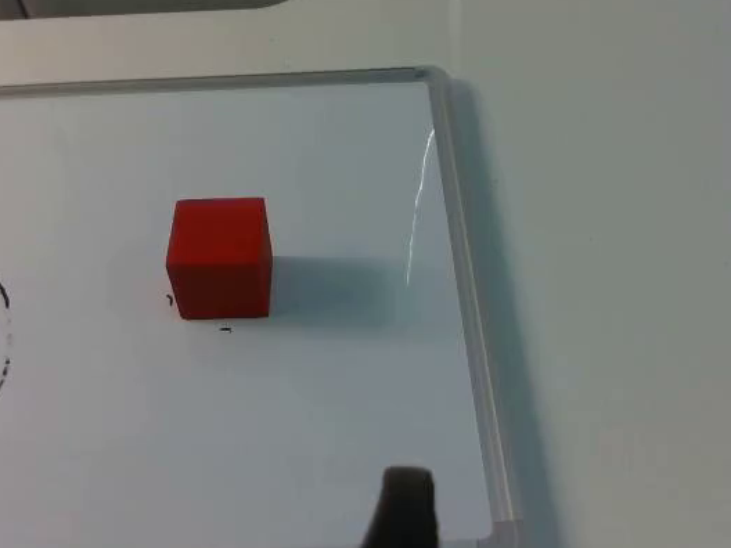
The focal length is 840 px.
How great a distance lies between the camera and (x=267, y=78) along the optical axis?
635 mm

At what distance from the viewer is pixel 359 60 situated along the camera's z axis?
0.662 metres

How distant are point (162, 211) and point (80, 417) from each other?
0.155m

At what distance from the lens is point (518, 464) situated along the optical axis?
1.368 feet

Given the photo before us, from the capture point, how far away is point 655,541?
1.280 ft

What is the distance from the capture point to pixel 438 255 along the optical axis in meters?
0.509

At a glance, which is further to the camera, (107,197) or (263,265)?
(107,197)

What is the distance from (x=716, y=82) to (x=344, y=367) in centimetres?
37.1

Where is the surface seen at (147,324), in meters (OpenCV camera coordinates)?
(-0.123, 0.029, 0.477)

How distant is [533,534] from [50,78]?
0.496m

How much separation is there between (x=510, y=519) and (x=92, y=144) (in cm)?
38.2

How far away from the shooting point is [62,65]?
0.668 metres

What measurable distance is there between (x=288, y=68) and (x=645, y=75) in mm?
268

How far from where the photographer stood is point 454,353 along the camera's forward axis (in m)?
0.459

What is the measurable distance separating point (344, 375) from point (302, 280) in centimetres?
7.4

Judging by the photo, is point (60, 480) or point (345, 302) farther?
point (345, 302)

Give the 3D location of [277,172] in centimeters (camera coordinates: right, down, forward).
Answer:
(-5.9, -6.8, 56.4)

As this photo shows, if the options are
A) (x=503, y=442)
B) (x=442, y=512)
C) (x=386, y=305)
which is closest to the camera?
(x=442, y=512)

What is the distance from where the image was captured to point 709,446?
0.423 metres

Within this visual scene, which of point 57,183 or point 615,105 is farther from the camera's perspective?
point 615,105

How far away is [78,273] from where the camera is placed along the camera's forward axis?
19.90 inches

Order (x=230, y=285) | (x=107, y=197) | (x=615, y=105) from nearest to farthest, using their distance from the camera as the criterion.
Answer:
(x=230, y=285) → (x=107, y=197) → (x=615, y=105)

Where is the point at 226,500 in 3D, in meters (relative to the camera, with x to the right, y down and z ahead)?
(-0.067, 0.109, 0.404)
